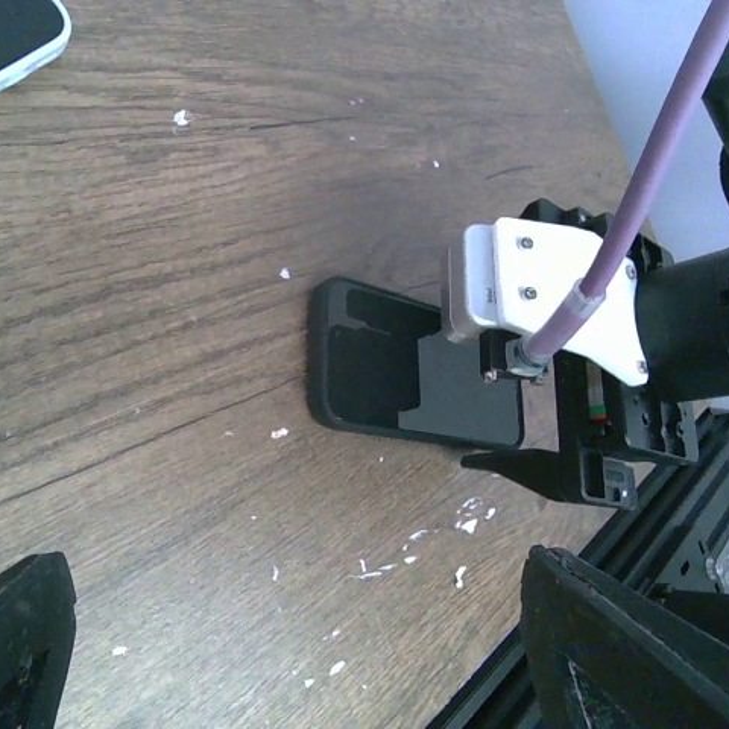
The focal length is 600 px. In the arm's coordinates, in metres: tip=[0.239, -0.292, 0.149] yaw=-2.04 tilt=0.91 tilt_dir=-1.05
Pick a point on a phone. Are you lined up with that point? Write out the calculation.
Phone: pixel (386, 375)
Spot straight below the gripper: (64, 567)
Gap right in the picture ≈ 0.146 m
Gap up in the picture ≈ 0.088 m
Picture right, in the arm's axes = (cos(yaw), sin(yaw)) = (cos(-2.04), sin(-2.04)) = (-0.452, -0.892)
Picture up, in the arm's axes = (-sin(yaw), cos(yaw)) = (0.892, -0.452)
Move = gap right × picture right + gap up × picture up = 0.146 × (-0.452, -0.892) + 0.088 × (0.892, -0.452) = (0.013, -0.170) m
New position = tip + move = (0.239, -0.292) + (0.013, -0.170) = (0.252, -0.462) m
Length of the move = √(0.013² + (-0.170)²) = 0.170 m
Lined up (within 0.02 m)? 0.170 ≥ 0.02, so no
